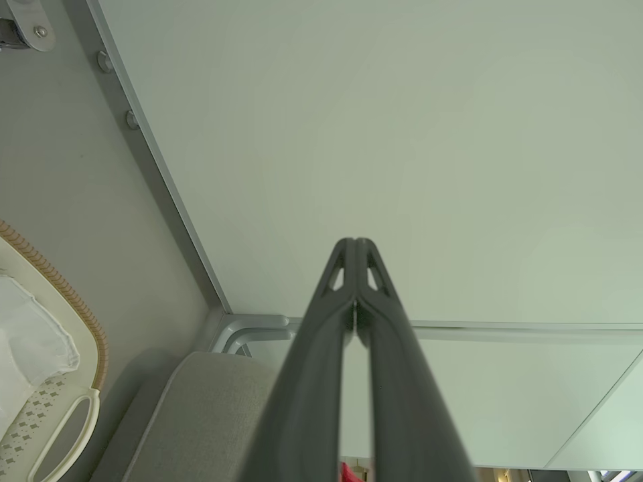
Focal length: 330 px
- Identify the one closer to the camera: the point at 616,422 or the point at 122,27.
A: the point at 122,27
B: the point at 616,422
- A: the point at 122,27
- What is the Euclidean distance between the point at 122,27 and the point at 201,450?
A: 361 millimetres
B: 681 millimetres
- B: 681 millimetres
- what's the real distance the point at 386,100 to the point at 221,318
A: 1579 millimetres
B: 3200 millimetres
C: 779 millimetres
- C: 779 millimetres
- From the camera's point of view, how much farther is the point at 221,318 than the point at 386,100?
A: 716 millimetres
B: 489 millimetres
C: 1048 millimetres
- B: 489 millimetres
